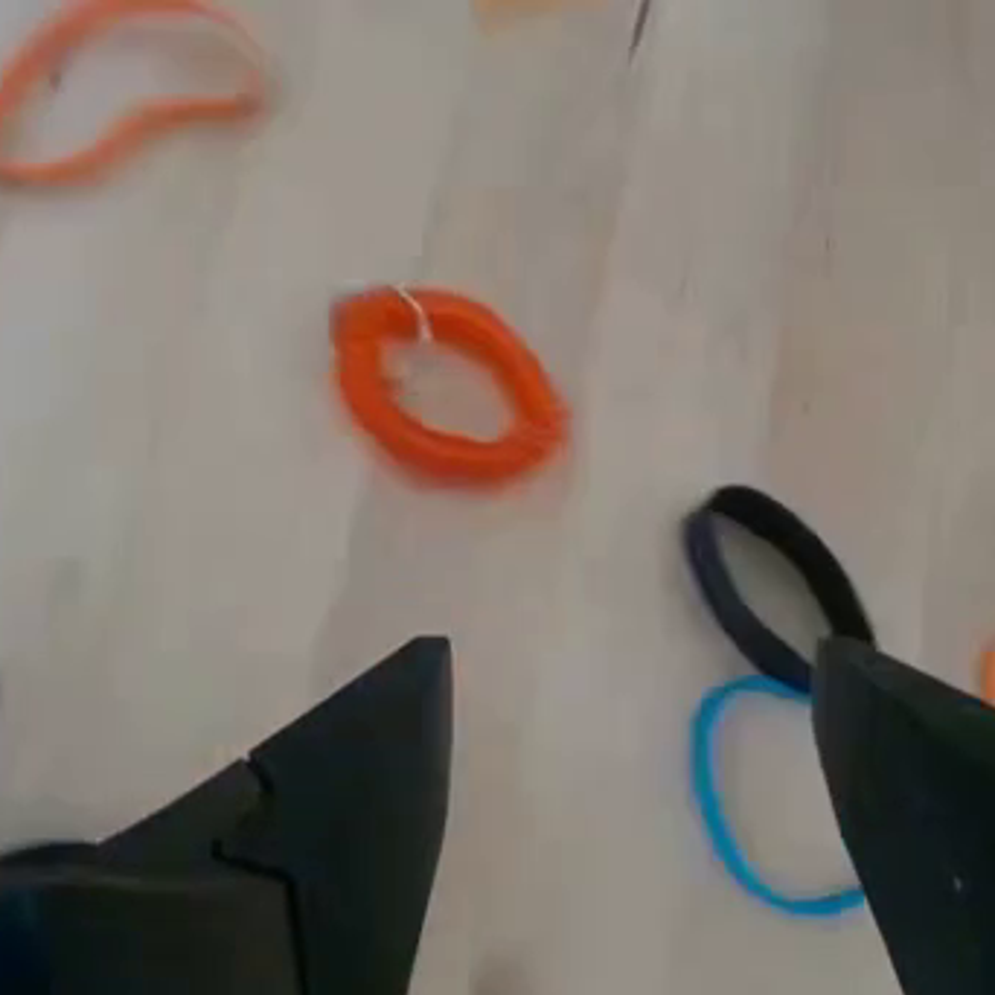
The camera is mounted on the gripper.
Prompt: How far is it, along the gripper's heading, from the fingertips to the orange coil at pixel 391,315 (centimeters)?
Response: 12.9cm

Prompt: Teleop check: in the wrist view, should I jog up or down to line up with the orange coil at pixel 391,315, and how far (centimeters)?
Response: 2.2cm up

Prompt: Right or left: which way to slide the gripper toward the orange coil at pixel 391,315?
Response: Left

